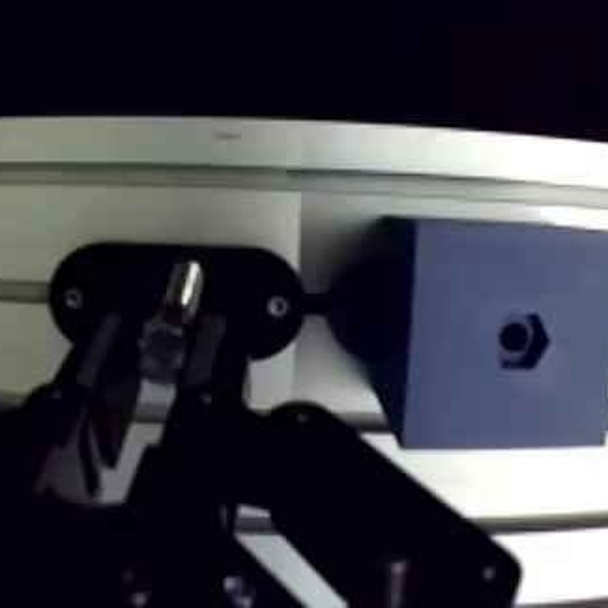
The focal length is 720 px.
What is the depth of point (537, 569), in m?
0.31
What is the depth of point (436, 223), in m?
0.22
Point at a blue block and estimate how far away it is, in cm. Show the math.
Position in the image: (474, 304)
Edges: (468, 447), (480, 223)
Size in pixels = √((480 - 468)² + (447 - 223)²) = 224 px
Physical size ≈ 7.3 cm
Depth = focal length × physical size / size in pixels = 720 × 7.3 / 224 = 23.5 cm
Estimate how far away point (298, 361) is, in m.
0.29
